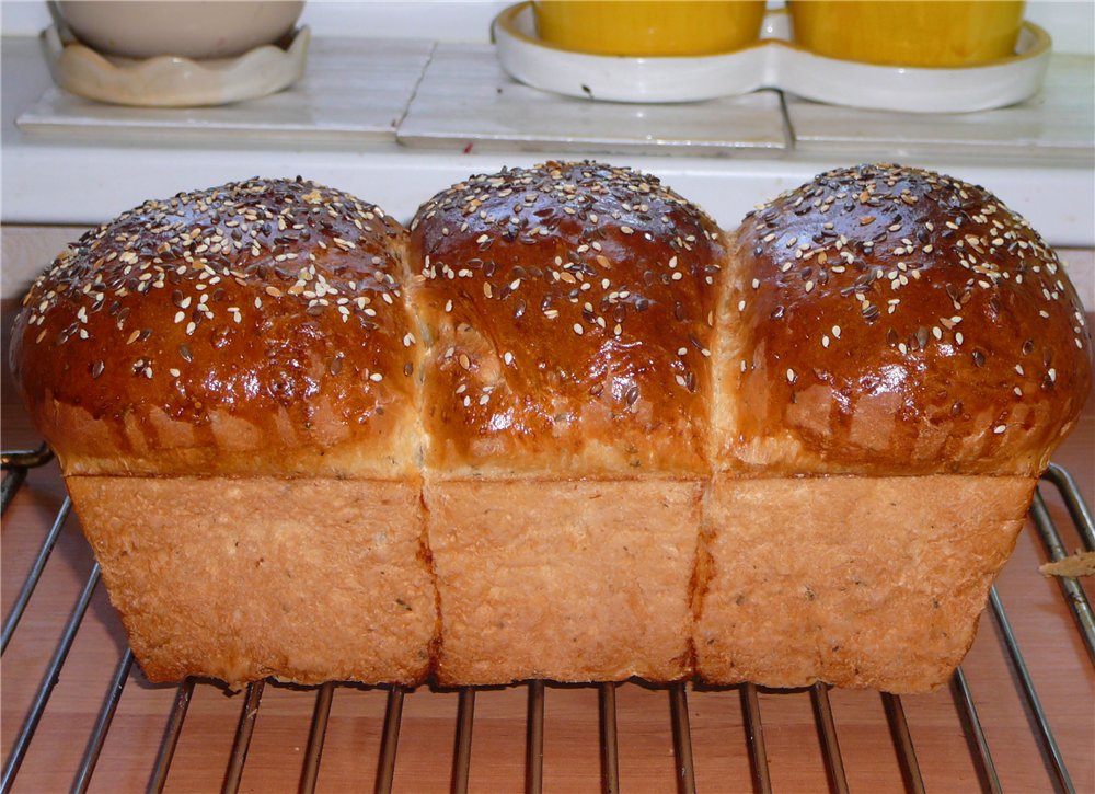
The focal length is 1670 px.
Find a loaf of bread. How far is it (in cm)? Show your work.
Position in the image: (243, 429)
Opposite edges: (177, 197), (313, 679)
Size in the image = sqrt((313 - 177)^2 + (679 - 197)^2) = 501 px
Physical size: about 13.4 cm
Distance from the camera = focal length * physical size / size in the image = 1670 * 13.4 / 501 = 44.7 cm
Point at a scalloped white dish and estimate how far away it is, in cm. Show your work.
Position in the image: (173, 72)
Opposite edges: (50, 72), (302, 75)
Size in the image = sqrt((302 - 50)^2 + (75 - 72)^2) = 252 px
Physical size: about 9.4 cm
Distance from the camera = focal length * physical size / size in the image = 1670 * 9.4 / 252 = 62.3 cm
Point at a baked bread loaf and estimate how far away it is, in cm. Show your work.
Position in the image: (564, 417)
Opposite edges: (564, 676), (568, 163)
Size in the image = sqrt((568 - 564)^2 + (676 - 163)^2) = 513 px
Physical size: about 13.8 cm
Distance from the camera = focal length * physical size / size in the image = 1670 * 13.8 / 513 = 44.9 cm
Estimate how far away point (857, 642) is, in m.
0.466
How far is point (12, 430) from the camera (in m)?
0.572
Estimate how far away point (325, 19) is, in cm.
71.3
